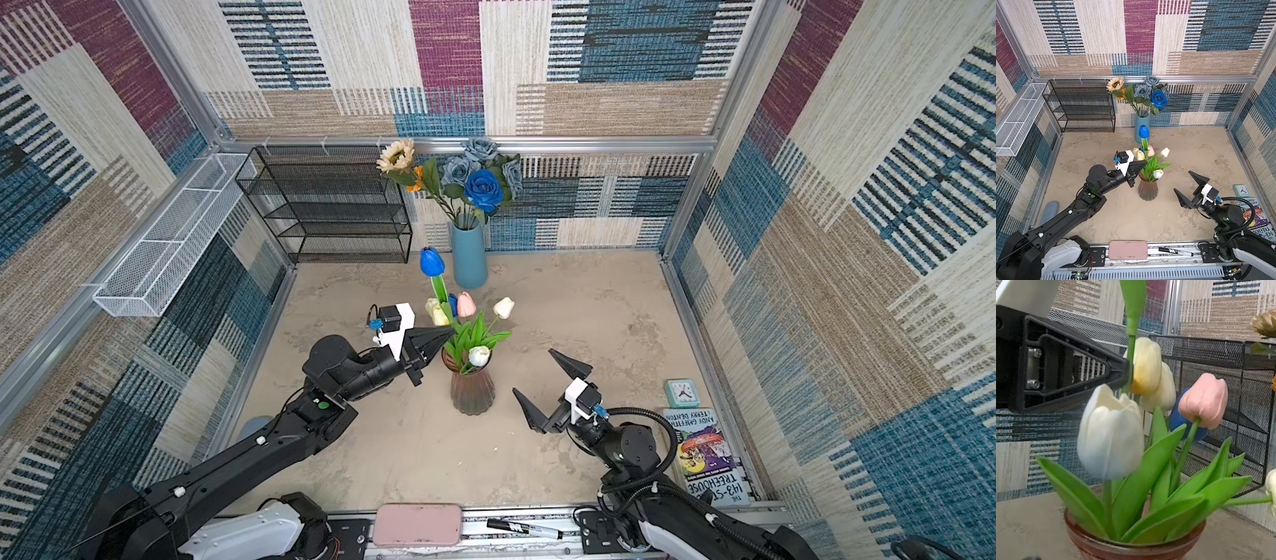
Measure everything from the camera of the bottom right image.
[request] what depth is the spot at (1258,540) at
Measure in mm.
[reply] 641
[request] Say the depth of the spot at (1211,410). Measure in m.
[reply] 0.238
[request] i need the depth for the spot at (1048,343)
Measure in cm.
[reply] 23.8
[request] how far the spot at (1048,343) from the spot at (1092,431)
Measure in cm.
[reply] 9.8
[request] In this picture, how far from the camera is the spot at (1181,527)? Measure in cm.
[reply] 19.7
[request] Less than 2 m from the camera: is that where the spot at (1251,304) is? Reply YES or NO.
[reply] YES
